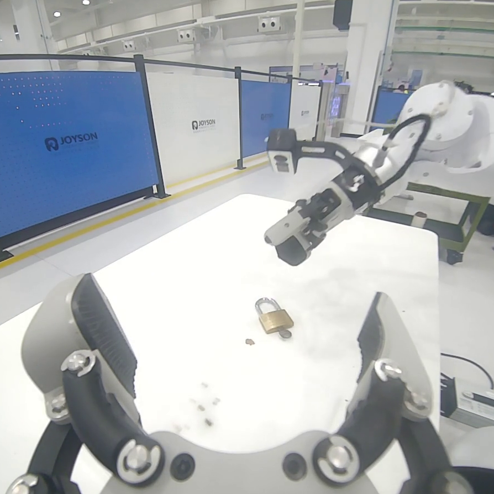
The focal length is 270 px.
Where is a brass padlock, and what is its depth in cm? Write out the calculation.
Location: (276, 321)
Edges: (262, 326), (285, 310)
Apparent size = sqrt((285 - 262)^2 + (326 - 310)^2) = 28 px
Physical size: about 4.5 cm
Distance = focal length * physical size / apparent size = 270 * 4.5 / 28 = 43.4 cm
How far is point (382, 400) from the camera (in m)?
0.075
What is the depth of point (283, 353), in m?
0.362
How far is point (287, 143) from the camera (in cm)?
32.6
